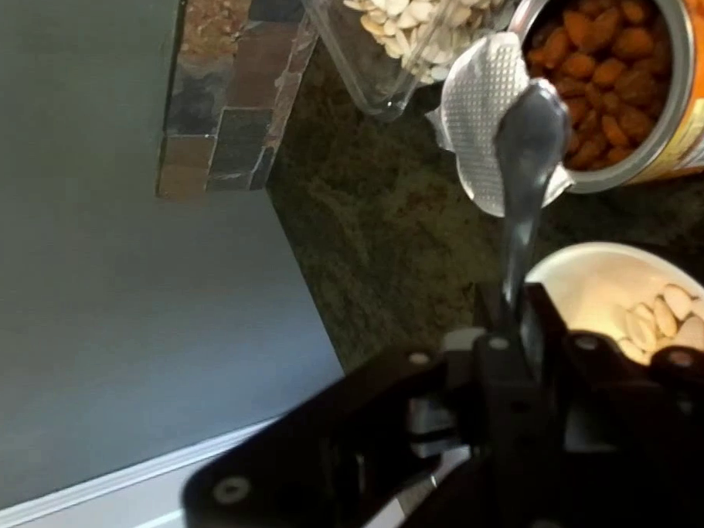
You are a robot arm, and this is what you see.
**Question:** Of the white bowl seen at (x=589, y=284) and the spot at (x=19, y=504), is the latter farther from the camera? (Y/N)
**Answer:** Y

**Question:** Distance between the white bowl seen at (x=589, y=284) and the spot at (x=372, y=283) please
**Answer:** 260 mm

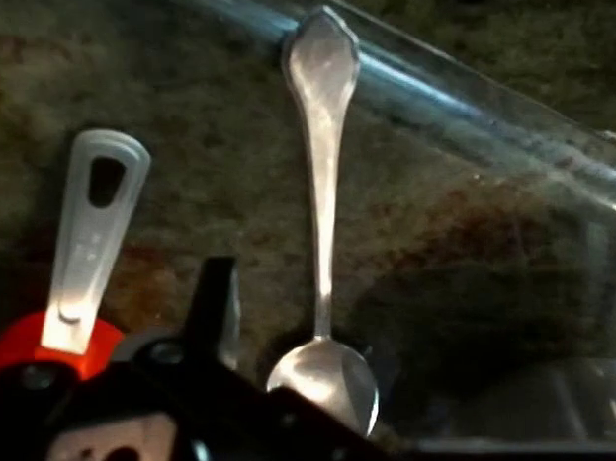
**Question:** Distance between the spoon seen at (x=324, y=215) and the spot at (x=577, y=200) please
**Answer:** 73 mm

